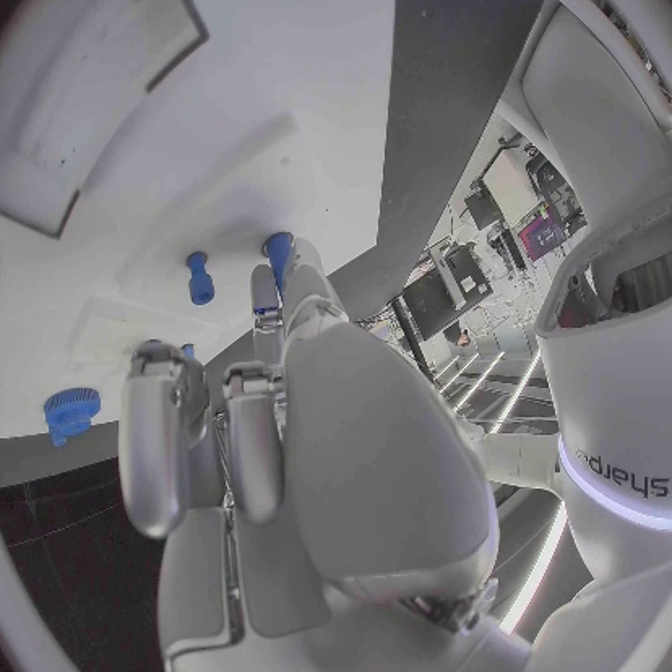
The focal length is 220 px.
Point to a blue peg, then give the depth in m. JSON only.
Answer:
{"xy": [202, 278], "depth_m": 0.101}

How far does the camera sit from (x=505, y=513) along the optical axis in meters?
2.137

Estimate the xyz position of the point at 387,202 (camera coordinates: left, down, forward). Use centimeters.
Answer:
(-4.4, -9.5, 17.6)

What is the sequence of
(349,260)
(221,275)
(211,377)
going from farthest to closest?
(211,377), (349,260), (221,275)

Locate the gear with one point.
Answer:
(68, 413)

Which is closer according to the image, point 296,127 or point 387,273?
point 296,127

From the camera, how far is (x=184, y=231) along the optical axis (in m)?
0.087

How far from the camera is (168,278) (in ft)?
0.337

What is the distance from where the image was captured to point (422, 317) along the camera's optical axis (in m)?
1.285

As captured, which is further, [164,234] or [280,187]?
[280,187]

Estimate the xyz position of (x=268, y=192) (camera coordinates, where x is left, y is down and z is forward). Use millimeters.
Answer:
(35, -59, 102)

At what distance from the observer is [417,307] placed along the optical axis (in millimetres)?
1297

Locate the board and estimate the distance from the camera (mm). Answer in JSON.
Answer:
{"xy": [249, 202], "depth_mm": 99}

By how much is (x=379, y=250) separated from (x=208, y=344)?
0.708 feet

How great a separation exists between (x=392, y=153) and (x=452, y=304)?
1.259m

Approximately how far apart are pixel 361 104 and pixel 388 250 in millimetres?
204

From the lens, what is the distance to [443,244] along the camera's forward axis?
117.9cm

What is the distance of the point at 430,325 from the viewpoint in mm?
1263

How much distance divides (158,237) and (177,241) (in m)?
0.010

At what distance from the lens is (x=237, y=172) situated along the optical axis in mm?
82
